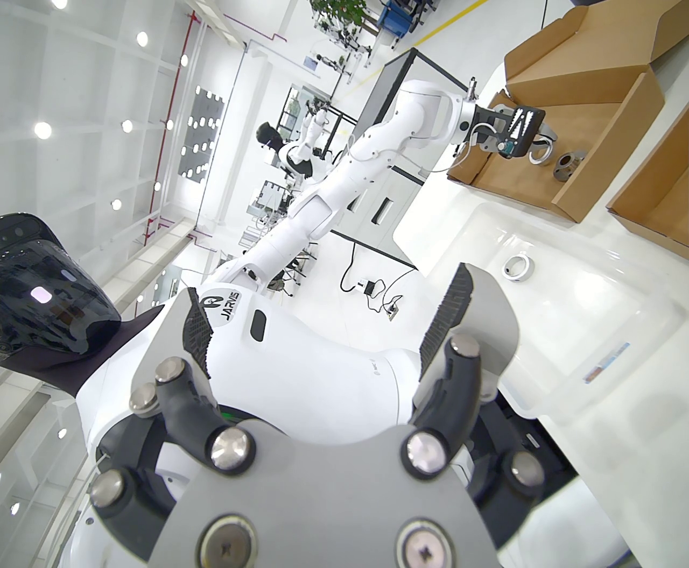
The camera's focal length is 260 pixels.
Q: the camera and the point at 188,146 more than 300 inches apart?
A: No
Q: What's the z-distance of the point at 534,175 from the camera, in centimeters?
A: Approx. 47.0 centimeters
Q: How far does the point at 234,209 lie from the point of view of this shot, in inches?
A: Approx. 238.8 inches
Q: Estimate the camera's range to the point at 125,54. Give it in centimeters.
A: Approx. 391.4 centimeters
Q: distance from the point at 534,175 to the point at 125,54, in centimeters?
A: Approx. 612.2 centimeters
